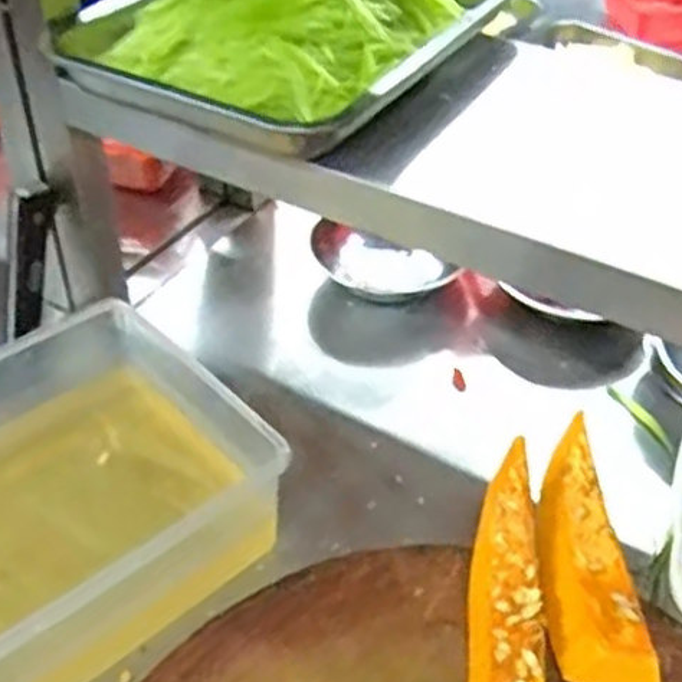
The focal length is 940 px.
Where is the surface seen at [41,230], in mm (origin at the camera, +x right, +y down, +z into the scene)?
(-260, -96, 820)

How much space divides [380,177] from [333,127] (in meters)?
0.049

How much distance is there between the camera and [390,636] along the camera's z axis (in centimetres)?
55.3

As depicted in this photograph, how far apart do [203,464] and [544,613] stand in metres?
0.338

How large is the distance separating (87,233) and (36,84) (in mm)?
152

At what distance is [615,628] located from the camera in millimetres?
508

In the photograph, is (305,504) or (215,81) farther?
(305,504)

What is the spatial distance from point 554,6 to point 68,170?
3.974 ft

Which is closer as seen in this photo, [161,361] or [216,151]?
[216,151]

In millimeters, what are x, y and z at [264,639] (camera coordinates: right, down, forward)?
(-44, 170, 552)

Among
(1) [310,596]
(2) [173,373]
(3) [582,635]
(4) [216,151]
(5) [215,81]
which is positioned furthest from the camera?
(2) [173,373]

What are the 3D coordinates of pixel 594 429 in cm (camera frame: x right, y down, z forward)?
(23.0, 8.0, 84.9)

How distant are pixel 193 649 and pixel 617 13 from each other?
1348 mm

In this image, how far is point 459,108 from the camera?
0.750 metres

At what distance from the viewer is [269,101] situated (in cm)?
65.3

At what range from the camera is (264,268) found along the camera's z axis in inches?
41.17

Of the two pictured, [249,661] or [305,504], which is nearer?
[249,661]

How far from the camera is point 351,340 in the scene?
971mm

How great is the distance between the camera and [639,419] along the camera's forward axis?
862 millimetres

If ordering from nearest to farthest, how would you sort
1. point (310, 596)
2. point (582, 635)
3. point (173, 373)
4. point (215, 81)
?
point (582, 635)
point (310, 596)
point (215, 81)
point (173, 373)

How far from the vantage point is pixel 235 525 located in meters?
0.645

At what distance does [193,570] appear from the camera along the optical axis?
2.106 ft

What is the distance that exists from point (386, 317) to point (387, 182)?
0.329 metres
